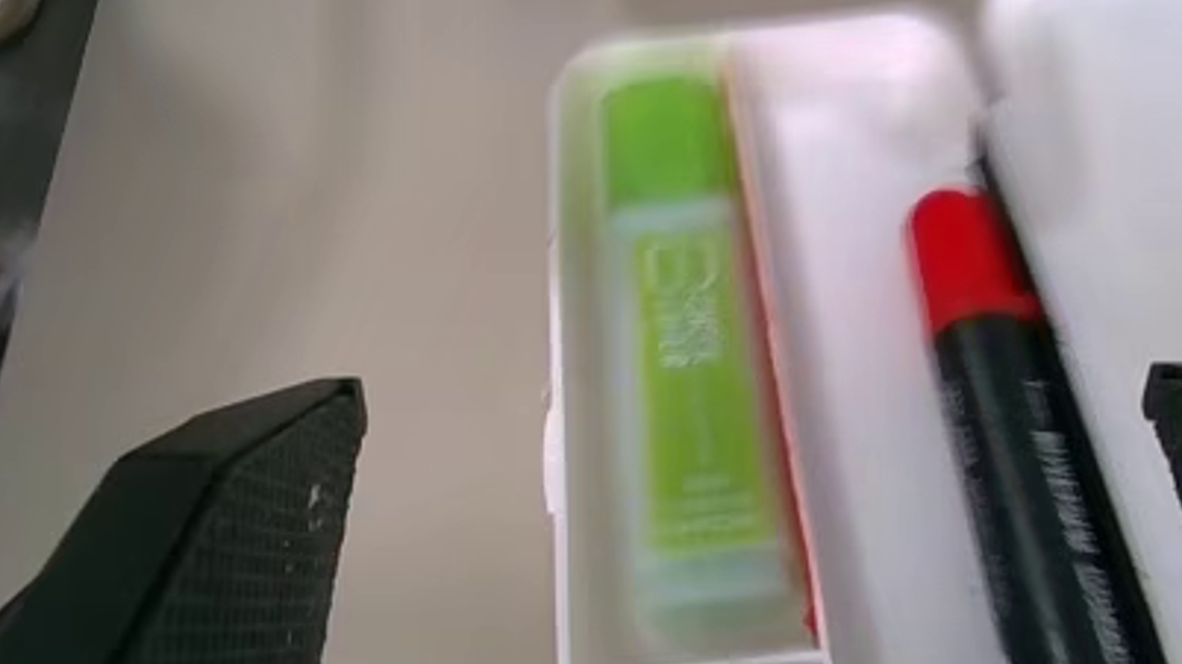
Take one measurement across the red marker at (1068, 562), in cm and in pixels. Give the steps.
Real size ≈ 2.2 cm
Edge pixels: (985, 582), (1125, 549)
Apparent size = √((1125 − 985)² + (582 − 549)²) = 144 px
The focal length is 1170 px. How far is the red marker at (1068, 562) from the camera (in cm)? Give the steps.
Distance from the camera = focal length × real size ÷ apparent size = 1170 × 2.2 ÷ 144 = 17.9 cm
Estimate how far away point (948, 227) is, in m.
0.215
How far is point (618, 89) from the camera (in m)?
0.245
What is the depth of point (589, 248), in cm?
22.7
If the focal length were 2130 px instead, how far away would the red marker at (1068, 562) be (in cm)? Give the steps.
Distance from the camera = focal length × real size ÷ apparent size = 2130 × 2.2 ÷ 144 = 32.5 cm
